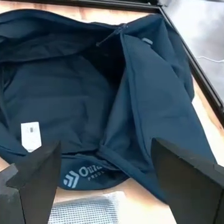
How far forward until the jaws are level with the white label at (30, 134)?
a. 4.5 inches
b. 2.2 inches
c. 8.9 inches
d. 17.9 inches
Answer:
c. 8.9 inches
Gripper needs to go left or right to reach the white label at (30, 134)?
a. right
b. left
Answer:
b. left
